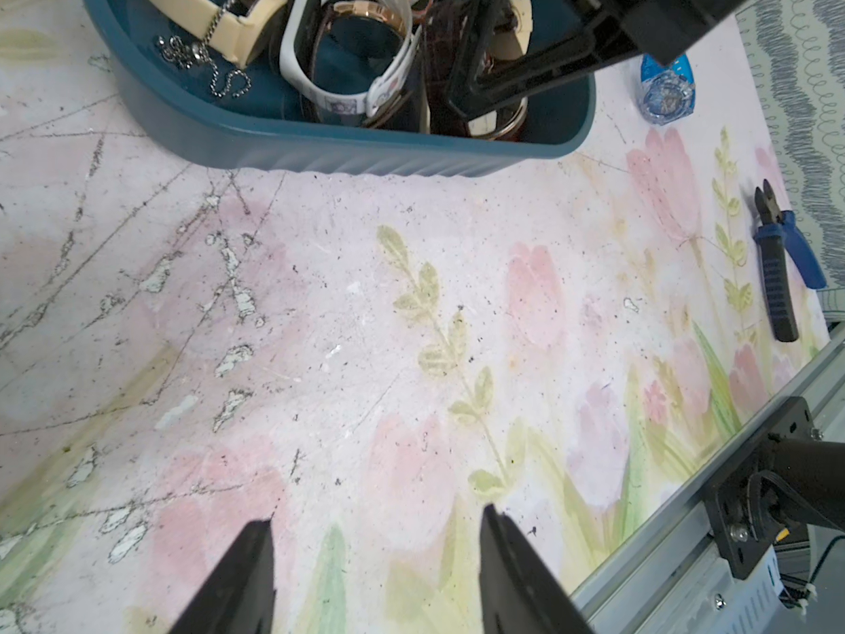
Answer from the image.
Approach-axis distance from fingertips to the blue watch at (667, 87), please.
0.341 m
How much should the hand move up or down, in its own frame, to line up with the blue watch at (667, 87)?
up by 0.055 m
